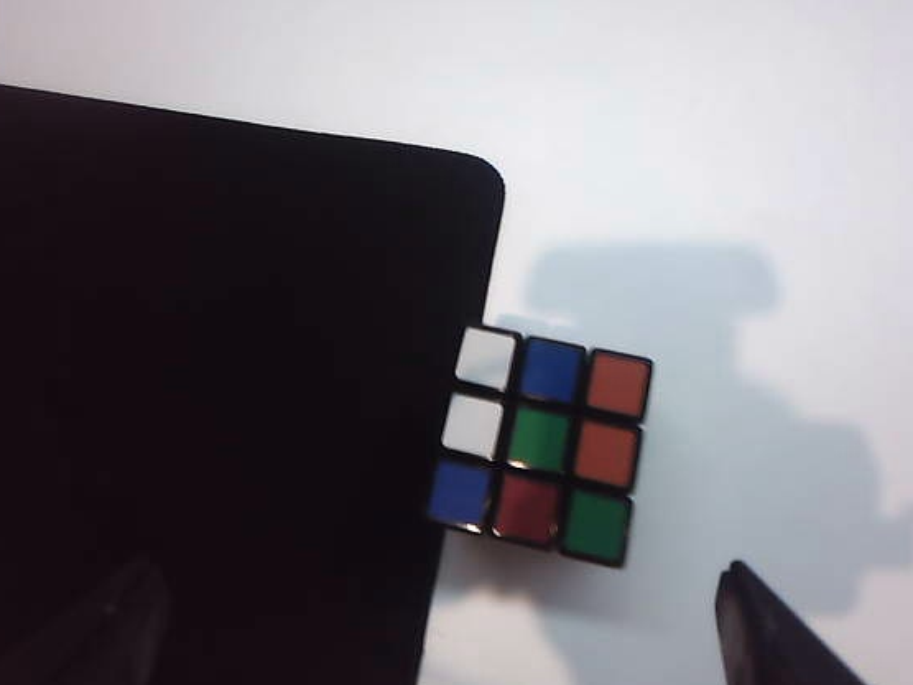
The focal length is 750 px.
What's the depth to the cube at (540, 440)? 21 centimetres.
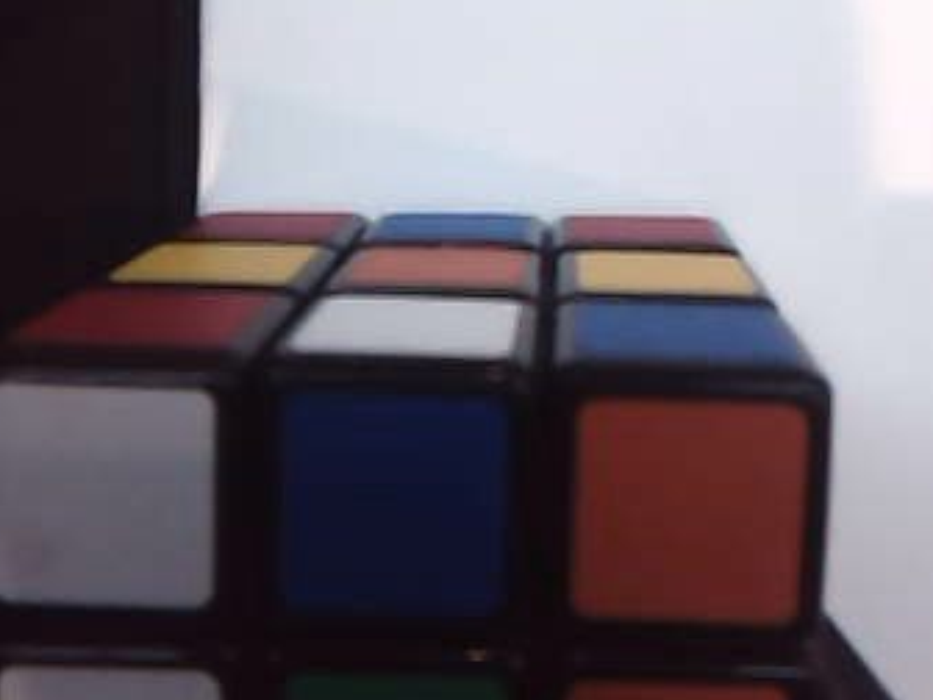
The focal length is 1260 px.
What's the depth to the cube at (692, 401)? 8 centimetres.
